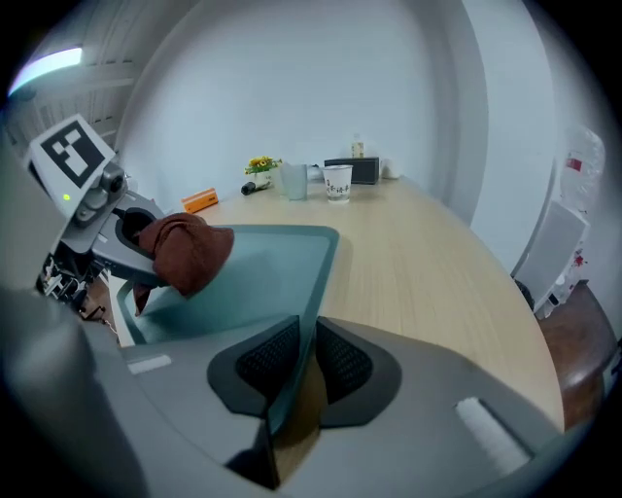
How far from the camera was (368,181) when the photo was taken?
51.4 cm

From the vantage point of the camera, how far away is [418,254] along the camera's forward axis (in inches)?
6.42

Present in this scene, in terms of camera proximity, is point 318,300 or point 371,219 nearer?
point 318,300

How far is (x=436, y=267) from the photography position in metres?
0.14

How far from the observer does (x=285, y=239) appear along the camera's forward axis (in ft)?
0.77

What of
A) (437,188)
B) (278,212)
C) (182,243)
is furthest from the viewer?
(437,188)

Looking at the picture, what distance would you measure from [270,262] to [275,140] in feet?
3.10

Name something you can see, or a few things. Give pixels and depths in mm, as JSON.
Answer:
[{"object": "cloth", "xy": [185, 254], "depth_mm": 114}]

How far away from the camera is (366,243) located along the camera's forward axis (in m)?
0.20

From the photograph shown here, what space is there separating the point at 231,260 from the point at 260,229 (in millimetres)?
85

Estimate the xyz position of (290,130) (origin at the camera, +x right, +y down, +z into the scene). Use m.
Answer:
(-0.124, -0.704, 0.750)

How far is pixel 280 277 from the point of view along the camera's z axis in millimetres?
162

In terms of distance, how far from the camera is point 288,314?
12.4 cm

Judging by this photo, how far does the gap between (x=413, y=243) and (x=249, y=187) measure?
684 millimetres

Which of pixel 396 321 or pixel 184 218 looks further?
pixel 184 218

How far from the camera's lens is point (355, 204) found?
1.109 feet

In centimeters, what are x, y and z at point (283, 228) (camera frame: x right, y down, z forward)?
(-4.7, -3.2, 24.8)

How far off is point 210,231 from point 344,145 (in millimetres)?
858
